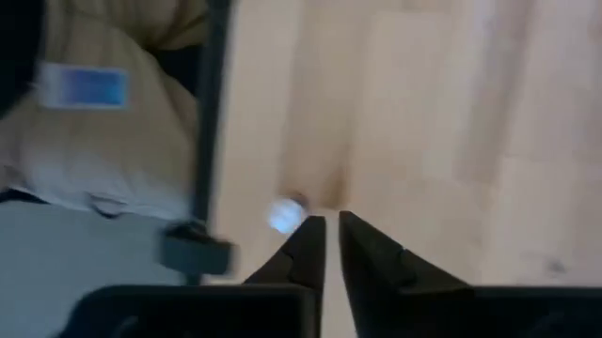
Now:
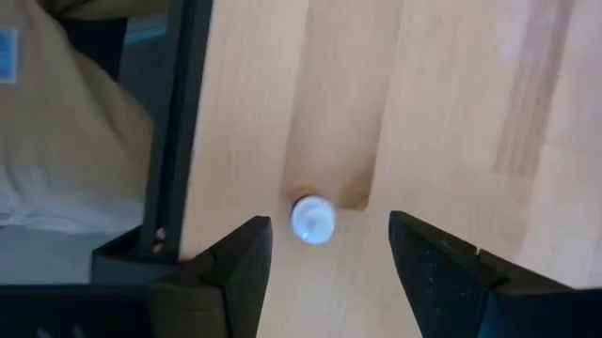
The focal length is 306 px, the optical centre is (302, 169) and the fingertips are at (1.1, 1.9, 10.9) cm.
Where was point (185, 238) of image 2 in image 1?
[217, 226]
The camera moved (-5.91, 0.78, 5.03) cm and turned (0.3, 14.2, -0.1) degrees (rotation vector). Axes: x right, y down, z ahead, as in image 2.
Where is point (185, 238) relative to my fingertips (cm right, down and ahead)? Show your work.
In image 1: (217, 226)
Lens distortion: small
Corrected for the turn = (217, 226) rotated by (-0.3, -14.2, 0.1) degrees = (127, 234)
Shift in x = 127 − 185 = -58 px
Pixels from centre = 127 − 302 = -175 px
Depth = (focal length × move right − pixels from centre × move ahead) / shift = (306 × (-5.91) − (-175) × 5.03) / (-58) = (-1808.46 − (-880.25)) / (-58) = -928.21 / (-58) = 16.0 cm
Right of the camera = (x − centre x) × depth / focal length = (185 − 302) × 16.0 / 306 = -6.1 cm
Down from the camera = (y − centre y) × depth / focal length = (238 − 169) × 16.0 / 306 = 3.6 cm
Offset = (right, down, depth) − fingertips = (-6.1, 3.6, 16.0) − (1.1, 1.9, 10.9) = (-7.2, 1.7, 5.1) cm
Between the fingers? no
